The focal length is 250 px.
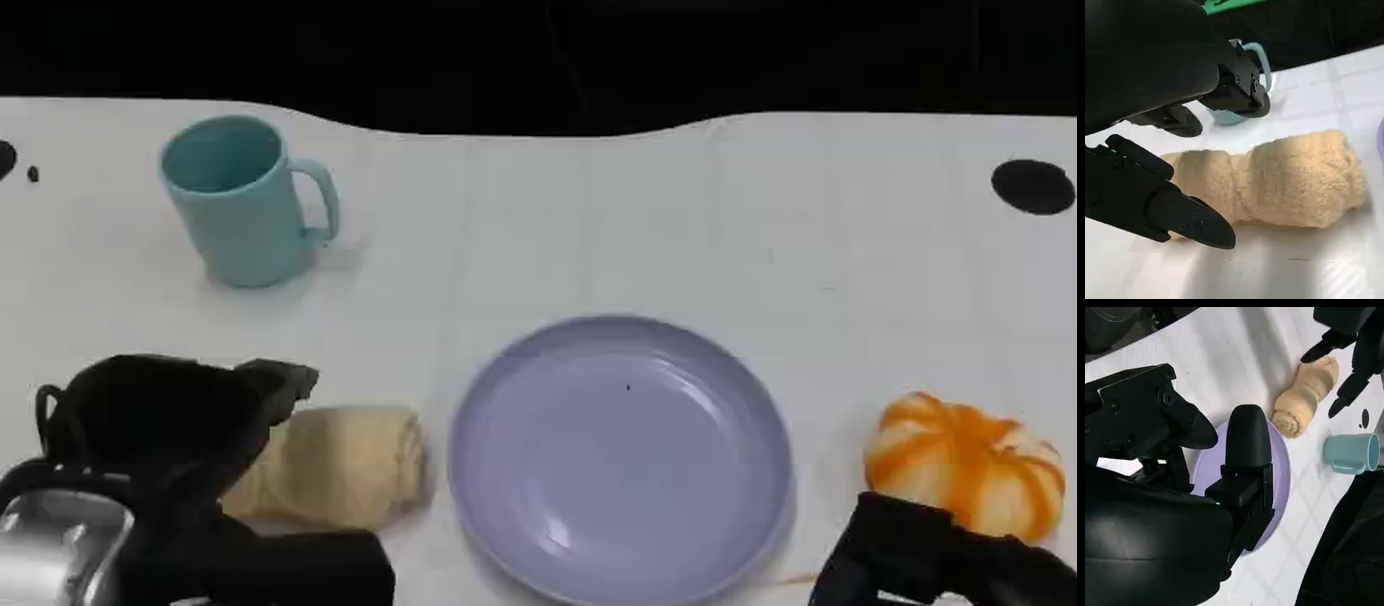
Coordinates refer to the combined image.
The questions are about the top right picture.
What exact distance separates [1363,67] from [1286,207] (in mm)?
294

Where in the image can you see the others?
(1229, 117)

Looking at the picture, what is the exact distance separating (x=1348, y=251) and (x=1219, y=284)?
0.289ft

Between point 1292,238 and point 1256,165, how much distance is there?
6.1cm

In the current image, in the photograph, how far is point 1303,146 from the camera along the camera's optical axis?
162 mm

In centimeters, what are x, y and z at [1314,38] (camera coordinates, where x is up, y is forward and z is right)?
(29.5, 65.6, 20.9)

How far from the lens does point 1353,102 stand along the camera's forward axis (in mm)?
291

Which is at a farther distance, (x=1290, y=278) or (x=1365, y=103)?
(x=1365, y=103)

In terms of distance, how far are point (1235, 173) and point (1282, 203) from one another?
0.037 meters

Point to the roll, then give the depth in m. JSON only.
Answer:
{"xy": [1282, 180], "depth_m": 0.156}

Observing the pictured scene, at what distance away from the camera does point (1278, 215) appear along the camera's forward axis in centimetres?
16.1

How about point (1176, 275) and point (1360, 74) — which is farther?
point (1360, 74)

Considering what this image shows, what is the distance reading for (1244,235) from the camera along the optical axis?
0.194 metres

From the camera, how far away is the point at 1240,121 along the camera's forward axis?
1.178 feet

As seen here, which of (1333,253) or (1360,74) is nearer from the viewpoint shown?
(1333,253)

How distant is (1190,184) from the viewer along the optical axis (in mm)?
173

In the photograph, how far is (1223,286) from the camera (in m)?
0.167

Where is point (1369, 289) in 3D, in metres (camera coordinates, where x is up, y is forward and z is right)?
(-0.077, 0.136, 0.073)

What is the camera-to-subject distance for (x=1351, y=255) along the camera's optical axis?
153 mm
